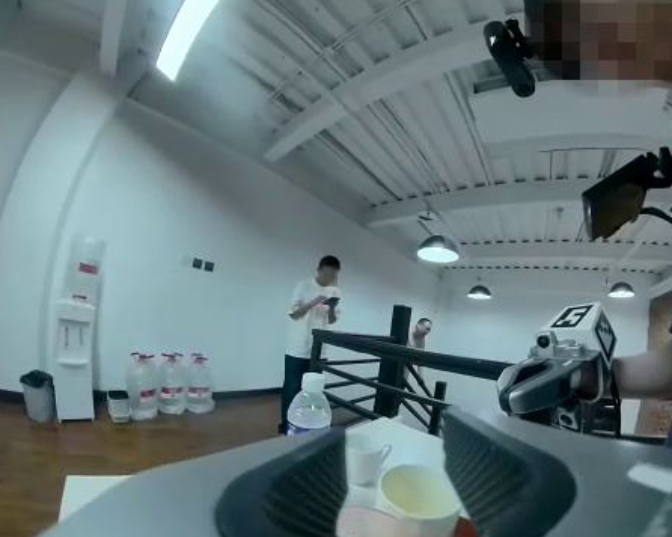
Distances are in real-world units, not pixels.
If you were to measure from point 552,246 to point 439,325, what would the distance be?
3000 mm

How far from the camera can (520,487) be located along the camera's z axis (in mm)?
40

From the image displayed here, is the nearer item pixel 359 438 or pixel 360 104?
pixel 359 438

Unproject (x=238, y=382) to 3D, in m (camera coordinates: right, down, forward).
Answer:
(-1.090, 1.173, 2.250)

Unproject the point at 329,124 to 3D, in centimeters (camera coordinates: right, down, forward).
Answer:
(-10.1, -128.4, 194.6)

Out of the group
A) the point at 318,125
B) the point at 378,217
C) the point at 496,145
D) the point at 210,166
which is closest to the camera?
the point at 496,145

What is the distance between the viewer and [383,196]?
3.281 meters

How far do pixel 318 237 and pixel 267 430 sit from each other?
2289 millimetres

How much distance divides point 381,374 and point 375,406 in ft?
1.014

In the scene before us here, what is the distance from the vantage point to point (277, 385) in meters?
2.501

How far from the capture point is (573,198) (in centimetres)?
159.2

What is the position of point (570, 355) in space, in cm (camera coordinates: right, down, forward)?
(26.6, 9.2, 16.3)

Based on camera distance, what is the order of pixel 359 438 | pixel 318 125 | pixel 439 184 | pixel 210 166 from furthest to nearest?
pixel 439 184 → pixel 210 166 → pixel 318 125 → pixel 359 438

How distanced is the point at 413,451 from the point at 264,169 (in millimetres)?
2926

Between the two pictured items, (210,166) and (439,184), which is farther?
(439,184)

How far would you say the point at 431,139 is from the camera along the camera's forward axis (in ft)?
6.813

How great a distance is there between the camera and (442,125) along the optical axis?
6.173ft

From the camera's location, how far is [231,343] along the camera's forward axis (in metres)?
2.274

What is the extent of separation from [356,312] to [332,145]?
7.340 ft

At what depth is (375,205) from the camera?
3.550m

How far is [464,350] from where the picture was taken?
4222 mm

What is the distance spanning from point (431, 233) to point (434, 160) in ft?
5.776

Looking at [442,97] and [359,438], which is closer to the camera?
[359,438]
